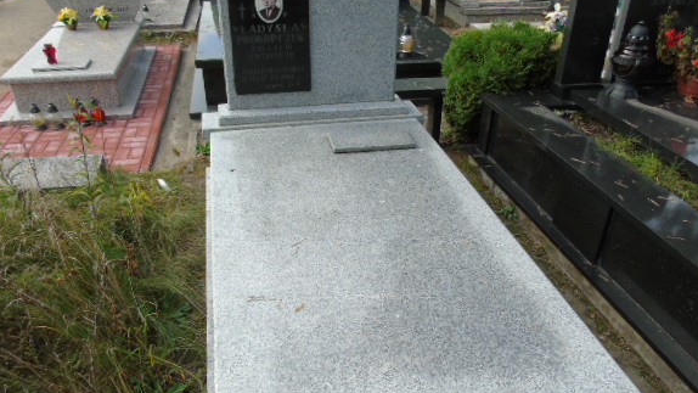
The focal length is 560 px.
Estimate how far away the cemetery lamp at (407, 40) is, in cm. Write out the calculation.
Opposite edges: (406, 23), (406, 54)
Actual size ≈ 27.5 cm
Apparent size = 54 - 23 = 31 px
Depth = focal length · actual size / apparent size = 560 · 27.5 / 31 = 496.8 cm
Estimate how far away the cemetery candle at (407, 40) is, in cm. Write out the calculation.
Opposite edges: (406, 23), (406, 54)
Actual size ≈ 27.5 cm
Apparent size = 54 - 23 = 31 px
Depth = focal length · actual size / apparent size = 560 · 27.5 / 31 = 496.8 cm
